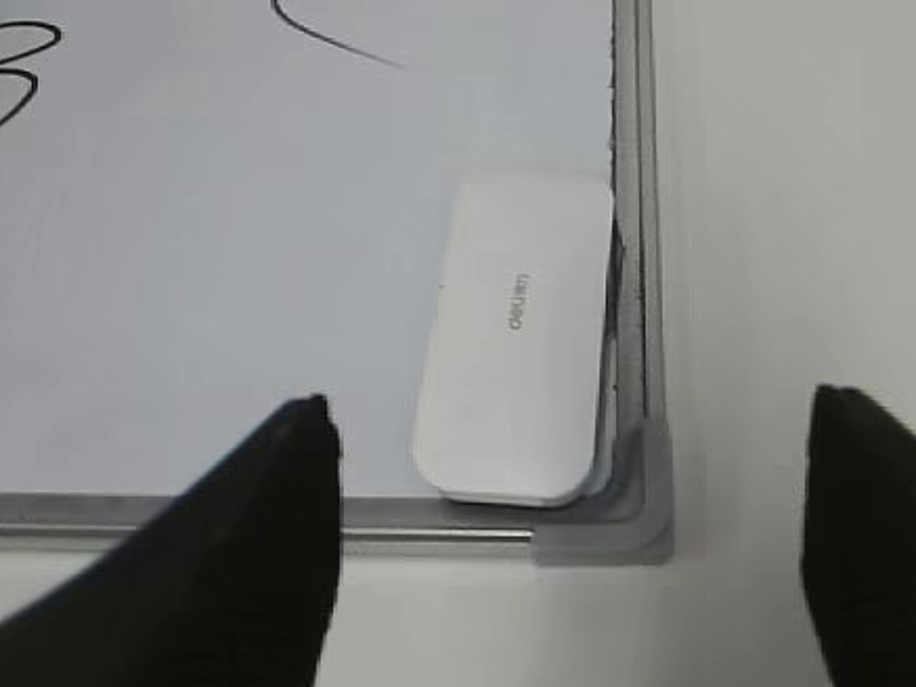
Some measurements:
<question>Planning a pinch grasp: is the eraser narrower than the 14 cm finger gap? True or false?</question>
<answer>true</answer>
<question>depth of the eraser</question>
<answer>34.6 cm</answer>
